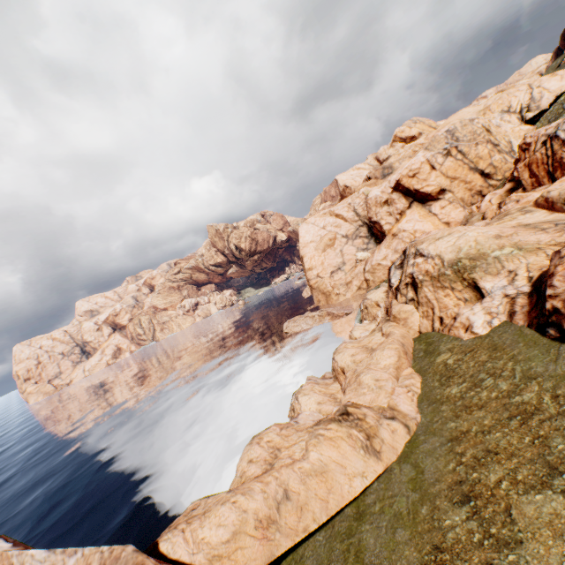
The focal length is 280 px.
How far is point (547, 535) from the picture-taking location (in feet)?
26.9

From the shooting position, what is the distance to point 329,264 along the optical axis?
6744cm

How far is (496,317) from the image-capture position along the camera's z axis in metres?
18.2

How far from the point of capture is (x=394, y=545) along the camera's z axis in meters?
10.7

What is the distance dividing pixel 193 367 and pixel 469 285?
52733 millimetres

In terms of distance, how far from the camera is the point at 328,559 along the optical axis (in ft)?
38.9

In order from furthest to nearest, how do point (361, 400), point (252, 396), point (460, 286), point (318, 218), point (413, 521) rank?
point (318, 218), point (252, 396), point (460, 286), point (361, 400), point (413, 521)

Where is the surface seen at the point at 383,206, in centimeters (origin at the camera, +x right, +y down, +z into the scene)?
(2135, -1613, 5966)

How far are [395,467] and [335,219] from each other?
61610 mm

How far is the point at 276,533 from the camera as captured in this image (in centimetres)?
1115

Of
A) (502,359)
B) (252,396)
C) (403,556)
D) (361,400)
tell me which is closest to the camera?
(403,556)

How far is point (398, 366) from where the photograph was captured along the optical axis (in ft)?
65.0

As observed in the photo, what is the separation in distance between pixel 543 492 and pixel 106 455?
42.1 meters

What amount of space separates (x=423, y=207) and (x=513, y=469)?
55.2 m

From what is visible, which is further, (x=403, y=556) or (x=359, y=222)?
(x=359, y=222)

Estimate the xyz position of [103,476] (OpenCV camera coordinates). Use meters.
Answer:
(-18.99, 20.59, 30.02)

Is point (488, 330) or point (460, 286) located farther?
point (460, 286)

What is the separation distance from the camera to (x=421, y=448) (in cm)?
1391

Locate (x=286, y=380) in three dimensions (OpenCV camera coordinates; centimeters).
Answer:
(46, 1152, 3306)

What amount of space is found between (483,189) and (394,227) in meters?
16.6

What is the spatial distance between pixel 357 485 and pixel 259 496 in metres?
4.81

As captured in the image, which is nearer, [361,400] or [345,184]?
[361,400]

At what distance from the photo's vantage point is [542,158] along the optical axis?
36781 millimetres
